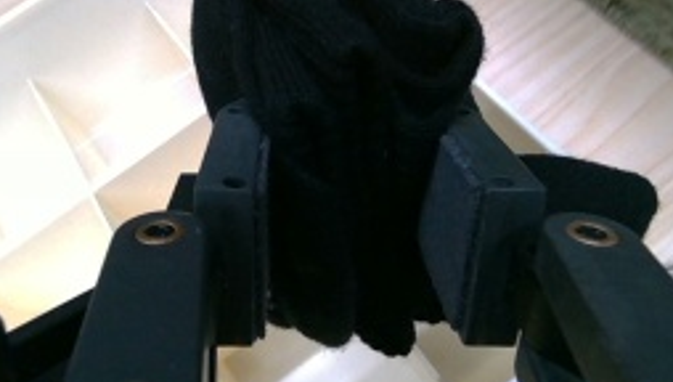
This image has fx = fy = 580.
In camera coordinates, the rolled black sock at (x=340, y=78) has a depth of 0.085 meters.
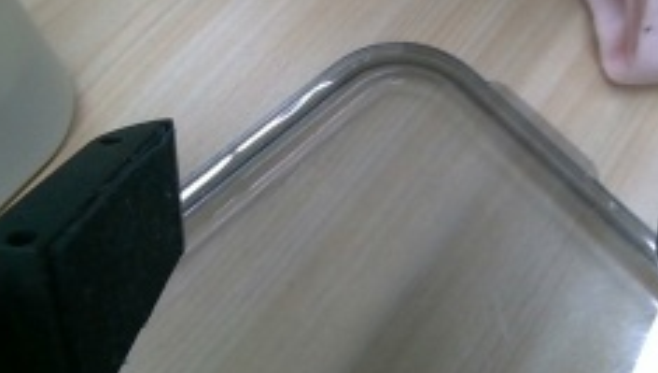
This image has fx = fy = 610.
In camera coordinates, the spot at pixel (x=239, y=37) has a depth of 0.195 meters.
